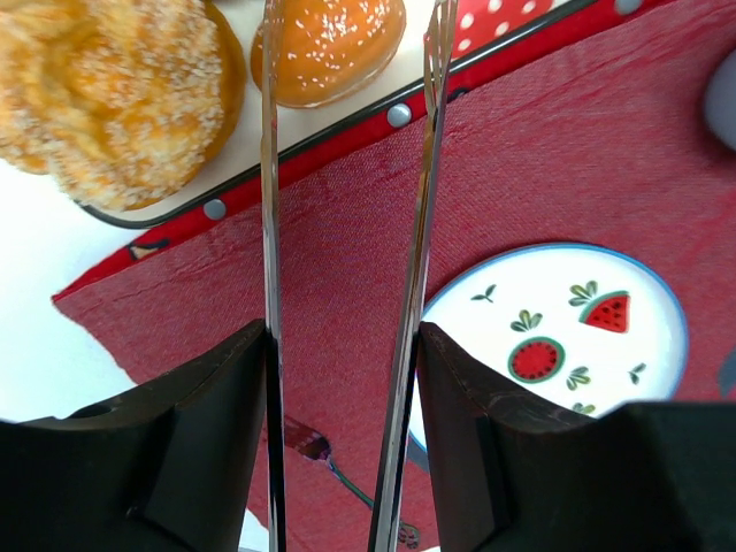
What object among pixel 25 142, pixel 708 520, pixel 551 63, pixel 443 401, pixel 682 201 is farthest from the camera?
pixel 682 201

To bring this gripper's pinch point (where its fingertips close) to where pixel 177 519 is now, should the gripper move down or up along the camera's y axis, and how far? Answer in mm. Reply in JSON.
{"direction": "down", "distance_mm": 23}

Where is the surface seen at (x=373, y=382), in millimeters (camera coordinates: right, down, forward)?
(10, 76, 337)

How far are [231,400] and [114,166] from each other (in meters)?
0.144

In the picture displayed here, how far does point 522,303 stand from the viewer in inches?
12.15

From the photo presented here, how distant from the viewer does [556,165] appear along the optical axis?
26.9 cm

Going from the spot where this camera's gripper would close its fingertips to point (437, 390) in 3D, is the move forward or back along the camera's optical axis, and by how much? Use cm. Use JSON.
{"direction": "back", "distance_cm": 4.7}

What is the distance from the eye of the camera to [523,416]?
0.072 metres

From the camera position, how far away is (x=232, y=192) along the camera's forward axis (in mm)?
275

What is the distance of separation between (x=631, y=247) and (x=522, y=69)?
0.139 metres

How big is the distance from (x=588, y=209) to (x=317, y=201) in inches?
6.63

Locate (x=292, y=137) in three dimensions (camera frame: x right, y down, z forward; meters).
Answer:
(-0.039, -0.083, 0.261)

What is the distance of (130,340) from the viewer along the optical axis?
12.39 inches

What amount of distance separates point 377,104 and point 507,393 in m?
0.207

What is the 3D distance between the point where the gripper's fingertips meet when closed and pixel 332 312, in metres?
0.163

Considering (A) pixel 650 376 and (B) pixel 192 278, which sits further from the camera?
(A) pixel 650 376

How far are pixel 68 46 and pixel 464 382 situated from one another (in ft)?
0.747

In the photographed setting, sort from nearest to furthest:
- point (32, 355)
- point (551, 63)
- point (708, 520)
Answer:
point (708, 520), point (551, 63), point (32, 355)

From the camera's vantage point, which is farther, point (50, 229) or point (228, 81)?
point (50, 229)

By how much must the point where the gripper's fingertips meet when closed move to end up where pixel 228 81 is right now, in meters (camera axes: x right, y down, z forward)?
(-0.054, -0.106, 0.052)

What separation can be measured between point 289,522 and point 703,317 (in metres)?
0.375

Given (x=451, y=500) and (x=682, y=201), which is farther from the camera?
(x=682, y=201)

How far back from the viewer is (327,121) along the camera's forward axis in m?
0.257

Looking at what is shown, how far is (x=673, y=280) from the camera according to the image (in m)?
0.304

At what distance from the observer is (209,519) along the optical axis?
3.46 inches

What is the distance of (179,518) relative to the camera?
0.246 feet

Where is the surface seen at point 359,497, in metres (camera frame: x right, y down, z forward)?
(0.000, 0.191, 0.394)
